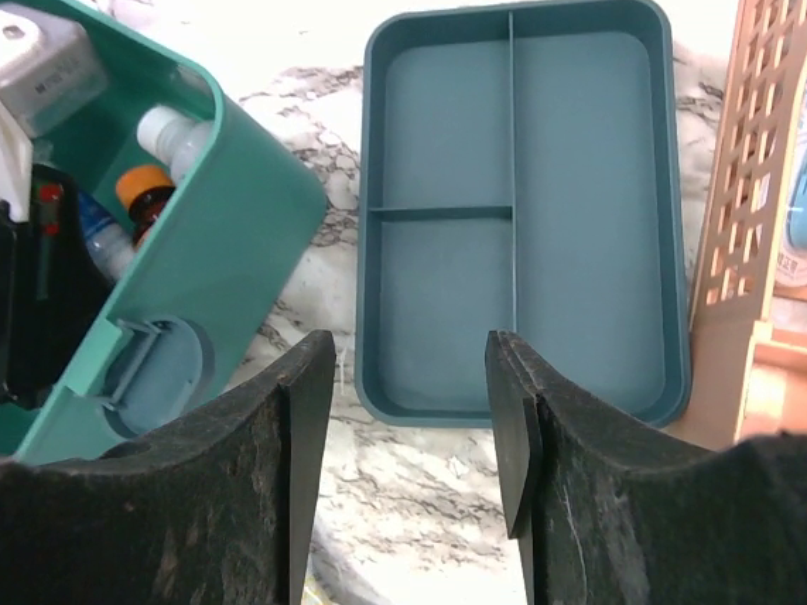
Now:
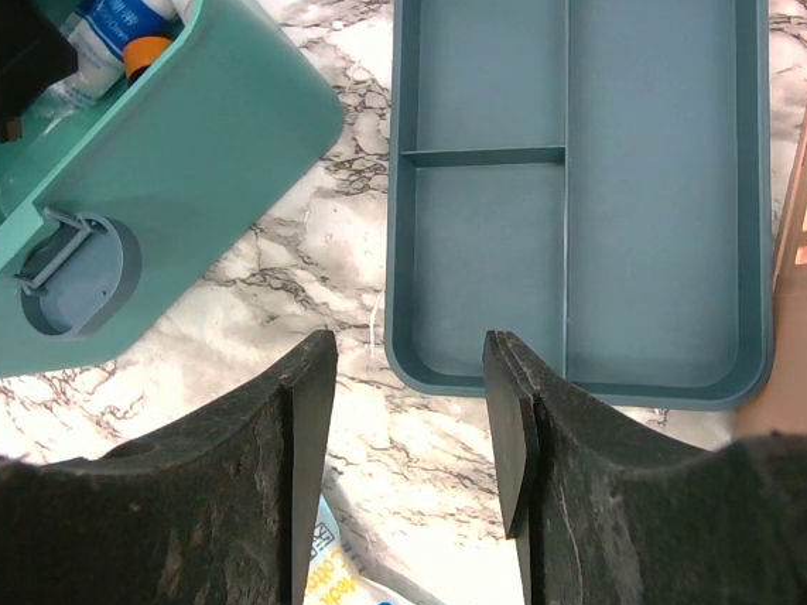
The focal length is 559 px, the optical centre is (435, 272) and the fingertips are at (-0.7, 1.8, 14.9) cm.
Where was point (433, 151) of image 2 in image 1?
[397, 209]
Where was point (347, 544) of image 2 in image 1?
[318, 574]
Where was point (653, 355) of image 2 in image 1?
[594, 385]
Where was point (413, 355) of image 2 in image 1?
[380, 391]
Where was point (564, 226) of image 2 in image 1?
[513, 274]
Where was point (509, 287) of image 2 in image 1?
[466, 328]
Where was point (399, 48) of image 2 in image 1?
[367, 121]
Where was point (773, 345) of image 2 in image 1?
[691, 373]
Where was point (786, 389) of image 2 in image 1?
[702, 410]
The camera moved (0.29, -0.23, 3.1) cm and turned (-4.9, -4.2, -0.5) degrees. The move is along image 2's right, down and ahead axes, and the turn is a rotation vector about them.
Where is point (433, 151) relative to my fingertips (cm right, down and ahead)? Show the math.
In image 1: (397, 209)
Lens distortion: small
With the camera's turn undone = (397, 209) rotated by (4.9, 4.2, 0.5) degrees = (439, 160)
Parallax in y = 160 - 151 = 9 px, too small to triangulate
Depth by eye ≈ 25.4 cm
Right of the camera = (x - centre x) × depth / focal length = (433 - 435) × 25.4 / 559 = -0.1 cm
Down from the camera = (y - centre y) × depth / focal length = (151 - 272) × 25.4 / 559 = -5.5 cm
From the fingertips = (right, down, depth) - fingertips = (-0.1, -5.5, 25.4) - (-0.7, 1.8, 14.9) = (0.6, -7.3, 10.5) cm
Is that point where the fingertips would close? no
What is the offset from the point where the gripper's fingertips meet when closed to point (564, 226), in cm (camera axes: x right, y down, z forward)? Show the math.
In image 1: (513, 274)
Lens distortion: small
With the camera's turn undone = (513, 274) rotated by (4.9, 4.2, 0.5) degrees = (556, 227)
Parallax in x = 556 - 564 = -8 px, too small to triangulate
Depth by eye ≈ 24.0 cm
Right of the camera = (x - centre x) × depth / focal length = (564 - 435) × 24.0 / 559 = 5.5 cm
Down from the camera = (y - centre y) × depth / focal length = (226 - 272) × 24.0 / 559 = -2.0 cm
From the fingertips = (right, down, depth) - fingertips = (5.5, -2.0, 24.0) - (-0.7, 1.8, 14.9) = (6.2, -3.8, 9.1) cm
Is that point where the fingertips would close? no
